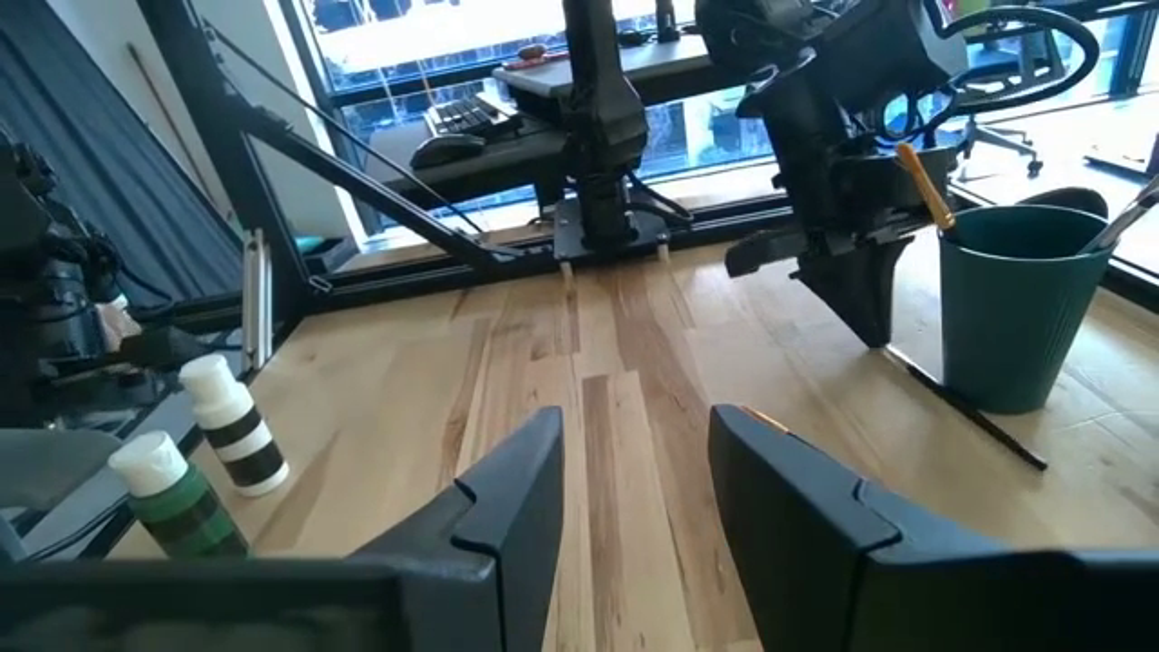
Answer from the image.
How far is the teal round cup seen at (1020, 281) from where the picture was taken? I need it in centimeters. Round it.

30

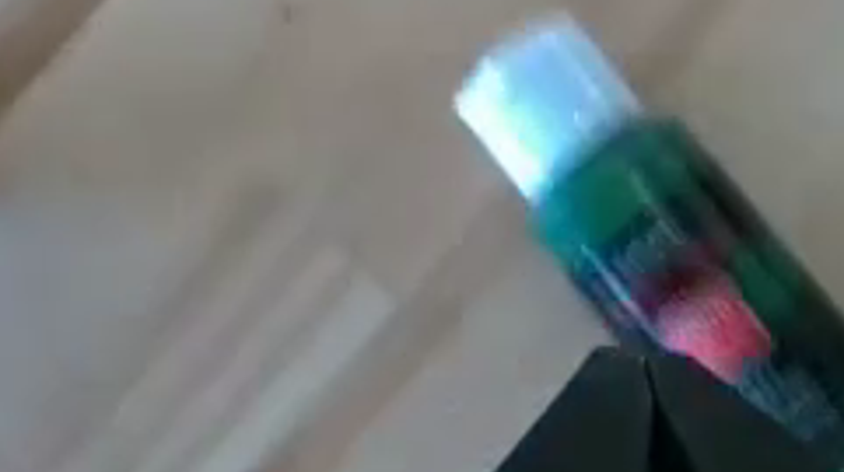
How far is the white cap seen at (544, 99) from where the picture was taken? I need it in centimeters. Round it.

19

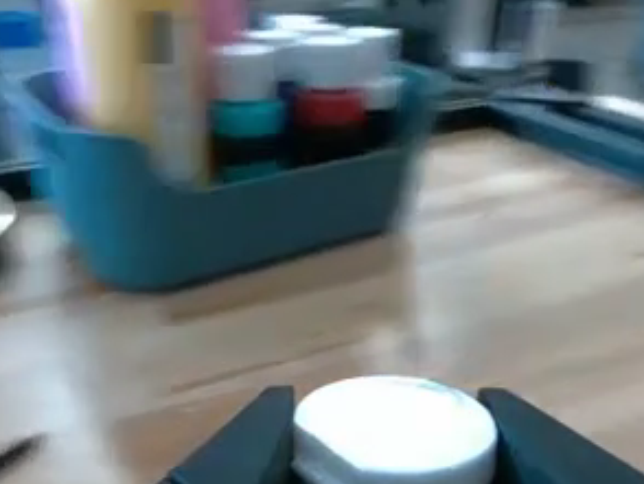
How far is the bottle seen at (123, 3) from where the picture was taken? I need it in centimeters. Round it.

28

